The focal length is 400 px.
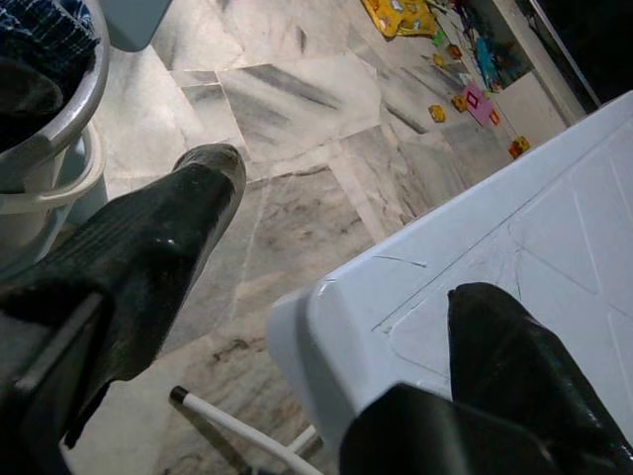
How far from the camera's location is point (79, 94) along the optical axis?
30.7 centimetres

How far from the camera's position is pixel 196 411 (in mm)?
777

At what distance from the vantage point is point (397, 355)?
0.546ft

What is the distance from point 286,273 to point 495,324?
924 millimetres

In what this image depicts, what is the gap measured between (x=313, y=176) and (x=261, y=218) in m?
0.220

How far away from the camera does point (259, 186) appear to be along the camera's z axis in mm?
1030

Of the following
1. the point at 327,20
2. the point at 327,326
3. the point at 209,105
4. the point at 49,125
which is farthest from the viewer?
the point at 327,20

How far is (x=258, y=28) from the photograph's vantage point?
1196 millimetres

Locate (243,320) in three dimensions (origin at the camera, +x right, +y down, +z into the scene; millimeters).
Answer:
(-160, 192, 904)

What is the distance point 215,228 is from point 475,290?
0.063m

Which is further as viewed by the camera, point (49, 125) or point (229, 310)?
point (229, 310)

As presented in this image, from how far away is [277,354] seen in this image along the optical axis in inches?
6.77

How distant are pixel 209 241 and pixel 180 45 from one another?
1124mm

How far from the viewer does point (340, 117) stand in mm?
1268

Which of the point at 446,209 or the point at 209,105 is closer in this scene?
the point at 446,209

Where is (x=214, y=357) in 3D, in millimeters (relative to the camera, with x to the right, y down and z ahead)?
(-212, 258, 844)

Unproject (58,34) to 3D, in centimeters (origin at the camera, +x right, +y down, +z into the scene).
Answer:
(-18.0, -14.2, 28.2)

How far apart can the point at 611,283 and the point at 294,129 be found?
0.955m

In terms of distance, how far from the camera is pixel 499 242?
0.766 feet

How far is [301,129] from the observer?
45.88 inches

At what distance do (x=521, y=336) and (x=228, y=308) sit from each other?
2.824ft

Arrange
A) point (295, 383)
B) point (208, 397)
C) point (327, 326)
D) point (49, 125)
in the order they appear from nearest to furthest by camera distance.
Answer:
point (327, 326)
point (295, 383)
point (49, 125)
point (208, 397)

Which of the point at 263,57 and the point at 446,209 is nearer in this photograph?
the point at 446,209
